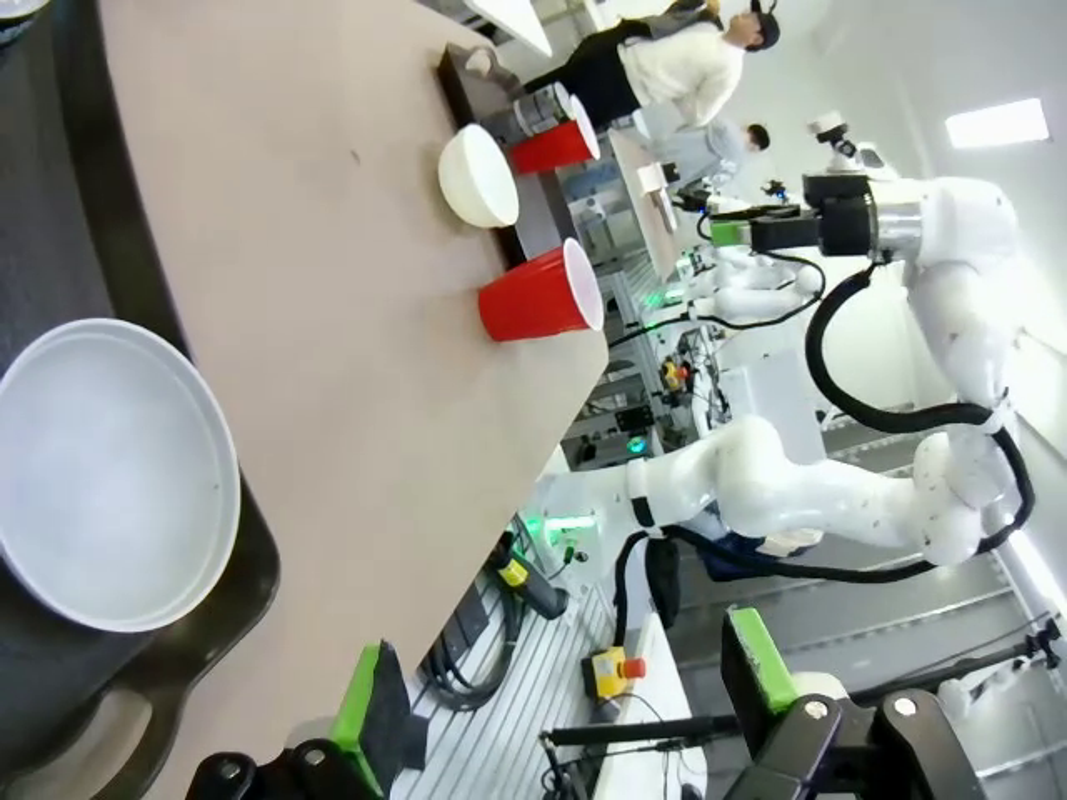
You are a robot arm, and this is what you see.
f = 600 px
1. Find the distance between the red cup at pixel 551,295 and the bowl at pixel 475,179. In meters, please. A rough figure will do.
0.14 meters.
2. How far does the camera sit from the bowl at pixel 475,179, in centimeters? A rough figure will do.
55 centimeters.
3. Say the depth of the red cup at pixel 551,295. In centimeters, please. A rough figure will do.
58 centimeters.
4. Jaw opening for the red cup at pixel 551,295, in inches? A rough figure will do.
3 inches.
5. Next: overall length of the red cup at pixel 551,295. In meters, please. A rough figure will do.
0.13 meters.
